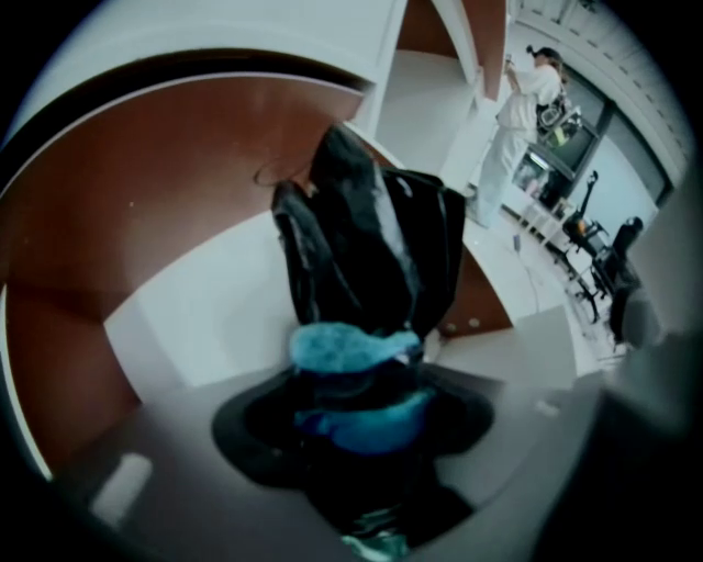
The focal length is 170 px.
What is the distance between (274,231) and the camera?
0.156 meters

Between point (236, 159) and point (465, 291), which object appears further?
point (465, 291)

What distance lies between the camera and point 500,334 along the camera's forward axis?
5.51 inches

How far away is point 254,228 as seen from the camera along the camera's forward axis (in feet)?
0.484

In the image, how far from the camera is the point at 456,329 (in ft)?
0.607

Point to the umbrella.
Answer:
(369, 236)

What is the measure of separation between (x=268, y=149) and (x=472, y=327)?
267 millimetres

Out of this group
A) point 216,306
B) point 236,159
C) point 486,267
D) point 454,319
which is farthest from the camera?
point 454,319

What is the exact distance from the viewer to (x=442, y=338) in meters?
0.205

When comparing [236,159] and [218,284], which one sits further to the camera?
[218,284]

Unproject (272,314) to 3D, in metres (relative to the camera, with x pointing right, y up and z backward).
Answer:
(-0.067, -0.027, -0.129)

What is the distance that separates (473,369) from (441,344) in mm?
66

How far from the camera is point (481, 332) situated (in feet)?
0.528

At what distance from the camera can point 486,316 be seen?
0.147 meters

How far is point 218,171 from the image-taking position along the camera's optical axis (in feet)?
0.271

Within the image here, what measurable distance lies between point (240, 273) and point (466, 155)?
2.732 ft

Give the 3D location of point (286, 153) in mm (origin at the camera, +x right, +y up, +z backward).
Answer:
(-57, 109, -114)
